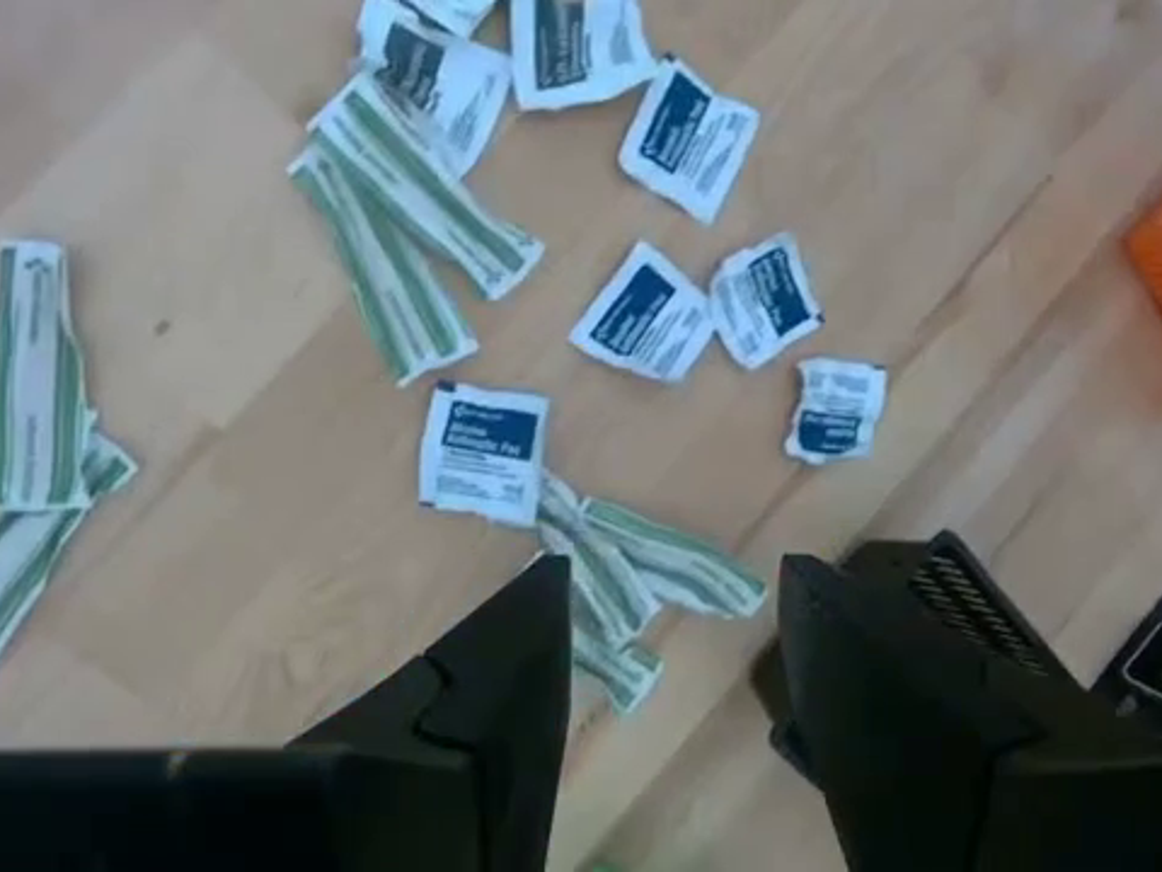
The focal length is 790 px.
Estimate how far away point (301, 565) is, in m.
0.287
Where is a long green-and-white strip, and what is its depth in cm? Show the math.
Pixel: (364, 132)
Opposite edges: (334, 100), (518, 282)
Span in the image = √((518 - 334)² + (282 - 100)²) = 259 px
Physical span ≈ 8.7 cm
Depth = focal length × physical span / span in the image = 790 × 8.7 / 259 = 26.5 cm
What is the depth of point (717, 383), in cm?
33.0
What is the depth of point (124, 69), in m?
0.248
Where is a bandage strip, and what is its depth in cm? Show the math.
Pixel: (37, 408)
Opposite edges: (37, 241), (37, 509)
Span in the image = 509 - 241 = 268 px
Physical span ≈ 8.6 cm
Depth = focal length × physical span / span in the image = 790 × 8.6 / 268 = 25.4 cm
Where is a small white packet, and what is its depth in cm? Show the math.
Pixel: (693, 129)
Opposite edges: (661, 194), (713, 90)
Span in the image = √((713 - 661)² + (194 - 90)²) = 116 px
Physical span ≈ 4.6 cm
Depth = focal length × physical span / span in the image = 790 × 4.6 / 116 = 31.3 cm
